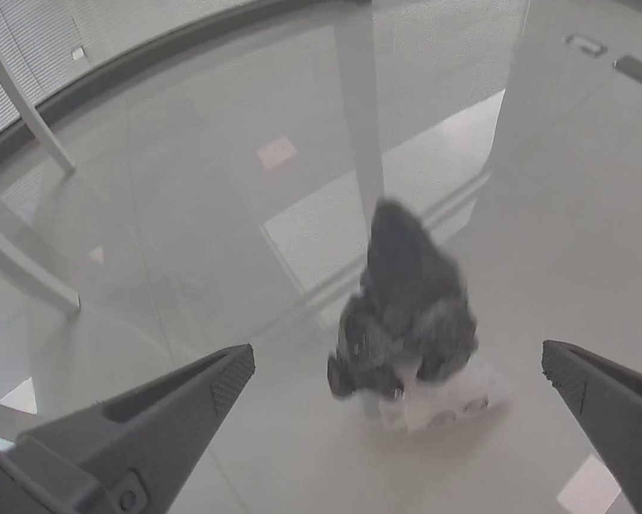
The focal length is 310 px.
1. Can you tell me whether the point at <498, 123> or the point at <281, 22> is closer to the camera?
The point at <498, 123>
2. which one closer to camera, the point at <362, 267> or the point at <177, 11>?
The point at <362, 267>
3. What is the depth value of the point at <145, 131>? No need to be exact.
600 millimetres
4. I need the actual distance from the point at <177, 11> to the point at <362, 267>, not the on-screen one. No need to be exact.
988 millimetres
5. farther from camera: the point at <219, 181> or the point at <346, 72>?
The point at <346, 72>
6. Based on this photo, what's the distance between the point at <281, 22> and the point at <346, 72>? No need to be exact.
473 millimetres
